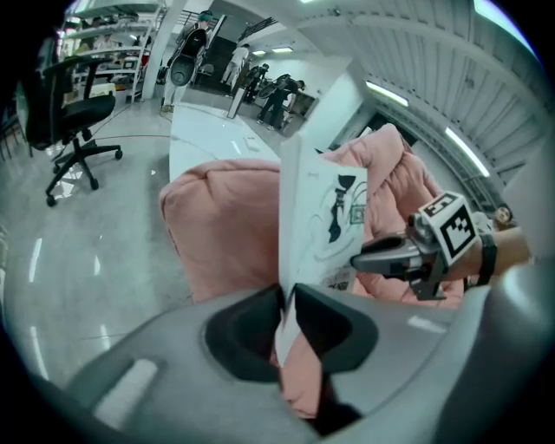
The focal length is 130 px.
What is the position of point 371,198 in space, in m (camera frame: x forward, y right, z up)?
(0.397, 0.293, 0.079)

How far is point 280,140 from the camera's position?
107.22 inches

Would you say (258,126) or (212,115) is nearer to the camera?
(212,115)

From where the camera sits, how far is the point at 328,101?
2.667 meters

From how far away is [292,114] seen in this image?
9.188ft

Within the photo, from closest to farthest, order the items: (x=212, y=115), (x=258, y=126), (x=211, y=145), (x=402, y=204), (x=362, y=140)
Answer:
(x=362, y=140), (x=402, y=204), (x=211, y=145), (x=212, y=115), (x=258, y=126)

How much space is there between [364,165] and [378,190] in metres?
0.154

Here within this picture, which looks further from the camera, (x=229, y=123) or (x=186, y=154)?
(x=229, y=123)

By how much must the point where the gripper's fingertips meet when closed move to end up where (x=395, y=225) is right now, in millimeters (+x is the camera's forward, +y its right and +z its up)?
(279, 382, 37)

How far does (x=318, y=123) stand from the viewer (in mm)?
3193

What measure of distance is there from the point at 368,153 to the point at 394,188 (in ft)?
0.630

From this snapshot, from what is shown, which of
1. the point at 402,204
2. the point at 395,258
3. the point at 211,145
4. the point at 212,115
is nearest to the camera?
the point at 395,258

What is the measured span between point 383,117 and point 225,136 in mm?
5963

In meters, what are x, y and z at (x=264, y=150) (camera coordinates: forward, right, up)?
(0.653, -0.110, 0.383)

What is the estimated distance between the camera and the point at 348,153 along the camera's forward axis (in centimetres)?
29.3

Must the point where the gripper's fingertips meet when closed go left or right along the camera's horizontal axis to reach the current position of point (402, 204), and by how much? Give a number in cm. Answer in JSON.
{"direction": "right", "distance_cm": 42.1}

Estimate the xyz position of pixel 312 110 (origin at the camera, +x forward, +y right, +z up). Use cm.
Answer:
(280.3, 71.3, 290.7)

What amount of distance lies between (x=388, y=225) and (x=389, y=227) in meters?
0.011

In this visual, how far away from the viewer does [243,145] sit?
0.575 metres

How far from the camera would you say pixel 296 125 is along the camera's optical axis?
120.70 inches

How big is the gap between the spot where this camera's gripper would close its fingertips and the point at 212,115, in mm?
1045

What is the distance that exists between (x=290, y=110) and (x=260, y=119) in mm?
838

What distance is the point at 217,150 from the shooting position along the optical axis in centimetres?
44.6

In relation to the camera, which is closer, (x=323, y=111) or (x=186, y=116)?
(x=186, y=116)

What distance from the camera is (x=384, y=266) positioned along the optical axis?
5.85 inches

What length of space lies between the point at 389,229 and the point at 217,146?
735 mm
